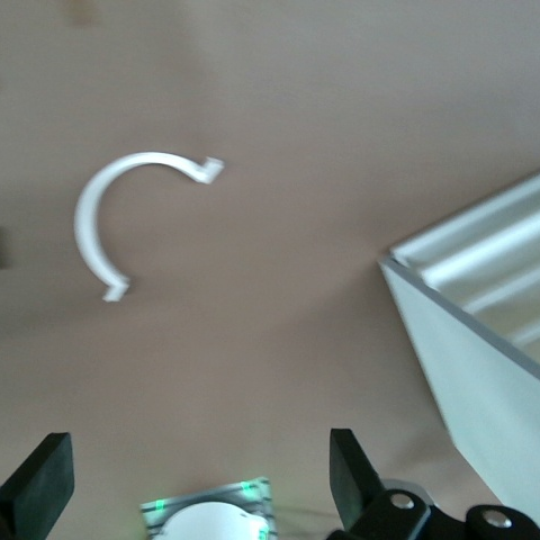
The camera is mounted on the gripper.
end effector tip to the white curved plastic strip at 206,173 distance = 35.0 cm
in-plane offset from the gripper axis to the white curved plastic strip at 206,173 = left: 1.6 cm, up: 14.4 cm
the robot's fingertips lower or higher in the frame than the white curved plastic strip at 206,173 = lower
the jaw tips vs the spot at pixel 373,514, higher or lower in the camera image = higher
